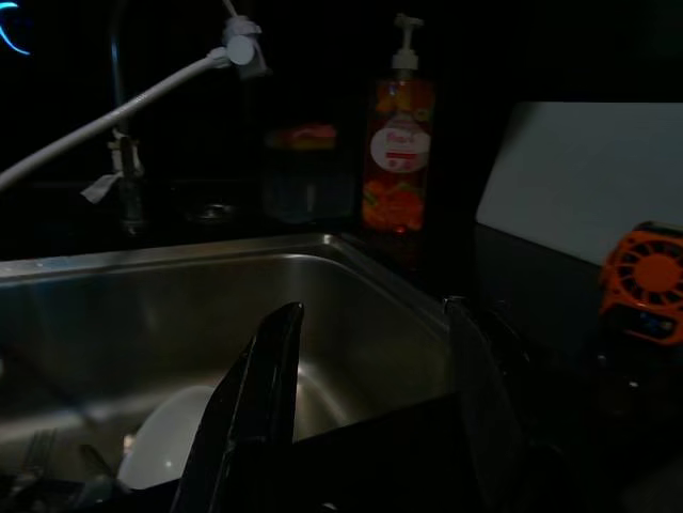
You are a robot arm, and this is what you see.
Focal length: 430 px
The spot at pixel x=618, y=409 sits 11 in from the camera.
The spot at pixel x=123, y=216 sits 22 in from the camera.
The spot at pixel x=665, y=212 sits 19 in from the camera.
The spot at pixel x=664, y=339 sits 13 in from the camera.
